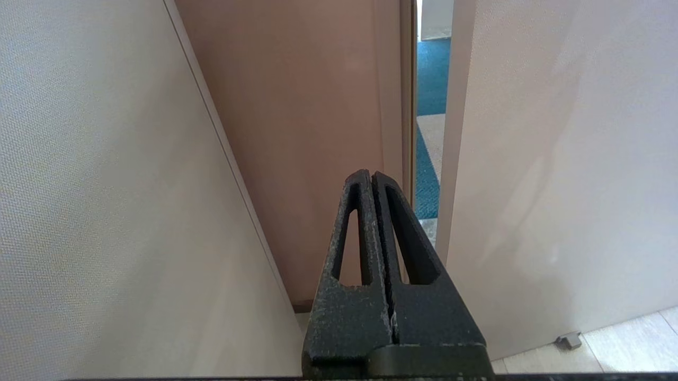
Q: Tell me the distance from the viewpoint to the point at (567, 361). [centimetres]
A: 80.6
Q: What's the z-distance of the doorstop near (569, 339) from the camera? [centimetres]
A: 81.1
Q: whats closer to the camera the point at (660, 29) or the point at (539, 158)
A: point at (660, 29)
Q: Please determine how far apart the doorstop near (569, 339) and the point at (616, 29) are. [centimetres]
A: 73.3
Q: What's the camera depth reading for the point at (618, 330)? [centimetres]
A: 83.2
